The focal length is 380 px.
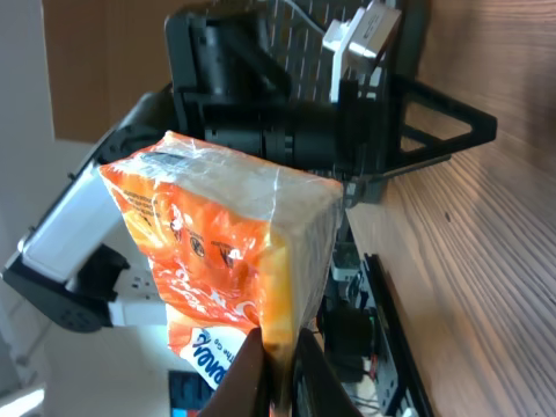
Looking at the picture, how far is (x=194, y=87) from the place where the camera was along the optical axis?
0.27m

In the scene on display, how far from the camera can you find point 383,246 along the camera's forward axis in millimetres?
576

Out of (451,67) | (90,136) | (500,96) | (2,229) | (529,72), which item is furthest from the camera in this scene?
(2,229)

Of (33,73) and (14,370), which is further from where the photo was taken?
(14,370)

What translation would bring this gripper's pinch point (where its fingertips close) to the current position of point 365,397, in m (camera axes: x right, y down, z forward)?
(0.119, 0.226, 0.418)

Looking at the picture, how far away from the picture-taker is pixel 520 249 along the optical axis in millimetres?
274

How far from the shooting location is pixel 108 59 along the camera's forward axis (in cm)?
84.2

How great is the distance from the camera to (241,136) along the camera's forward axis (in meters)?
0.28

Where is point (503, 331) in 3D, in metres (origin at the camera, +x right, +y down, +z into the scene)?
(0.173, 0.095, 0.284)

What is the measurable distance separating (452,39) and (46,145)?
2.82m

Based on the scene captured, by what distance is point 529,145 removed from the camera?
0.903ft

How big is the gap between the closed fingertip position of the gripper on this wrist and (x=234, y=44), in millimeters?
211

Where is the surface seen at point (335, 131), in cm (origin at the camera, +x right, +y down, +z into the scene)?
(3.9, -5.3, 25.6)

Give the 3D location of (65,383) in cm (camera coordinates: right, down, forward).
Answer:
(-179.2, 148.1, 316.0)

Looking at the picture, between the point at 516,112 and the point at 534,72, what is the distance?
32mm

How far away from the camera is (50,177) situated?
2.67m

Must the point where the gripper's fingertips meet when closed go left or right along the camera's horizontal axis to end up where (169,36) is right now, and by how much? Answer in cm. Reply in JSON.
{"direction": "left", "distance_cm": 7.4}

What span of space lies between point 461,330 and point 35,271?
425mm

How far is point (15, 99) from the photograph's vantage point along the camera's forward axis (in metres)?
2.46

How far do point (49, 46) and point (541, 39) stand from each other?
0.94m

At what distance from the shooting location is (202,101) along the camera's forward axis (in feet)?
0.90

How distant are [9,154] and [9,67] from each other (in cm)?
58.2

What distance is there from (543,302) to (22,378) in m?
3.67

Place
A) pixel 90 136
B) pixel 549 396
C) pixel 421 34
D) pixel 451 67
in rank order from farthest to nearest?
pixel 90 136 → pixel 421 34 → pixel 451 67 → pixel 549 396

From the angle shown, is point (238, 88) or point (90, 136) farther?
point (90, 136)

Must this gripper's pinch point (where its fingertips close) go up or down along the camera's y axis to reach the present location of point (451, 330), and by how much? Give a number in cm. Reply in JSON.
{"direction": "down", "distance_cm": 8.4}

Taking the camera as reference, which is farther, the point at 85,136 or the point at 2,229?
the point at 2,229
